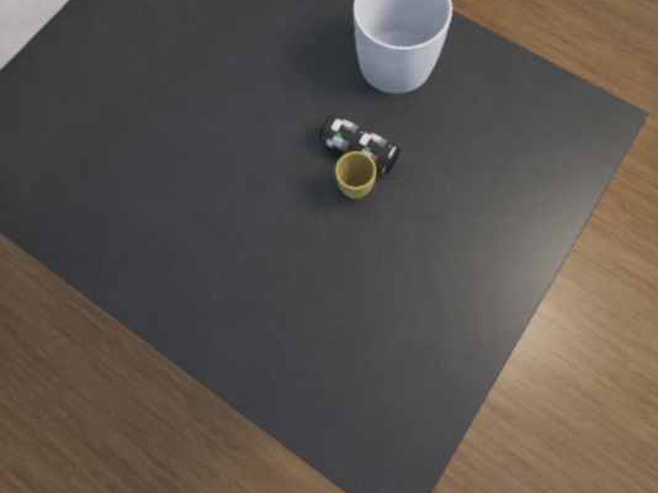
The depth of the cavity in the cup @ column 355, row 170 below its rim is 7.0 cm.
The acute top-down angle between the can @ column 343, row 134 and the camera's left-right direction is 30°.
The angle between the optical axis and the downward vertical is 15°.
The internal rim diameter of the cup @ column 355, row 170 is 5.8 cm.
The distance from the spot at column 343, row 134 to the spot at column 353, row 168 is 5.8 cm.
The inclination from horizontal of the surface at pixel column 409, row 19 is 83°.
